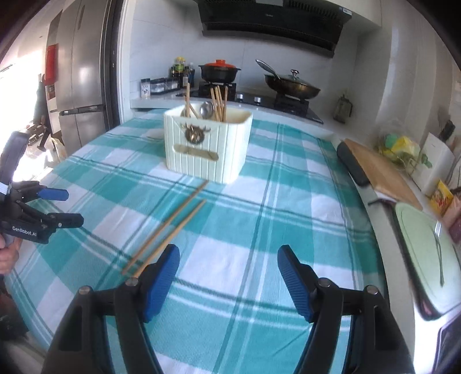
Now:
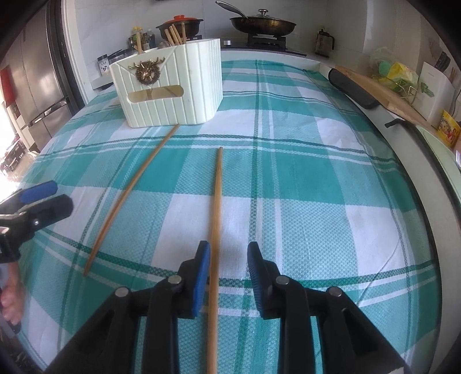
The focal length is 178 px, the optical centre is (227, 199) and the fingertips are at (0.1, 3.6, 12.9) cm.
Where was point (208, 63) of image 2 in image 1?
[241, 141]
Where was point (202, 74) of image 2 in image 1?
[235, 149]
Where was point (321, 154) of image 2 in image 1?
[307, 225]
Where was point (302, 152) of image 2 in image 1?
[293, 222]
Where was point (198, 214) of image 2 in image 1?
[214, 252]
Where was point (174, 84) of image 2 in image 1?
[212, 151]
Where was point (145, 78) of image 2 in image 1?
[192, 139]
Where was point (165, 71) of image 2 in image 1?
[208, 139]
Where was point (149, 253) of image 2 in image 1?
[178, 270]
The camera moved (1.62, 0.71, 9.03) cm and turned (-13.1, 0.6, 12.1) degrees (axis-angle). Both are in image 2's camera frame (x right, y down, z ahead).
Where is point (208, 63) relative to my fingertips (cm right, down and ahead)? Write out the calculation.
Same point in image 1: (241, 141)
Lens distortion: too large to triangulate
Depth: about 18.3 cm
Right of the camera: about -2.6 cm
Down from the camera: about -18.0 cm
Offset = (right, down, depth) - fingertips = (-2.6, -18.0, 18.3) - (0.1, 3.6, 12.9) = (-2.7, -21.6, 5.4) cm
If I closed now, would that point be between the fingertips? no
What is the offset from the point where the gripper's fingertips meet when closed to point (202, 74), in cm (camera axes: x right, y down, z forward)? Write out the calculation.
Same point in image 1: (235, 149)
Lens distortion: too large to triangulate
Depth: about 18.8 cm
Right of the camera: about -3.2 cm
Down from the camera: about -16.2 cm
Offset = (right, down, depth) - fingertips = (-3.2, -16.2, 18.8) - (0.1, 3.6, 12.9) = (-3.3, -19.8, 5.9) cm
If I closed now, would that point be between the fingertips? no
